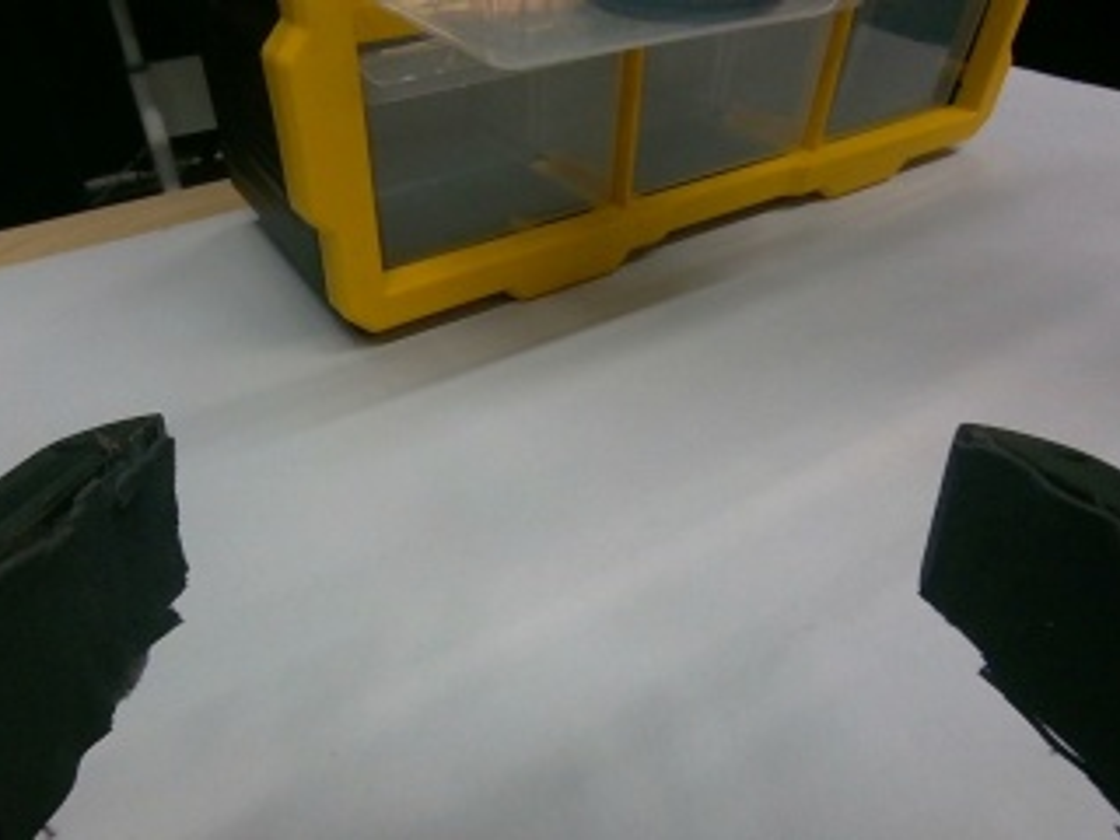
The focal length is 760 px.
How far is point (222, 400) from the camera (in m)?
0.274
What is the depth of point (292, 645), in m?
0.196
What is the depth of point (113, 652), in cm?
7.4
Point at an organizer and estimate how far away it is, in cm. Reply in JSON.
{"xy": [526, 264], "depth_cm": 31.0}
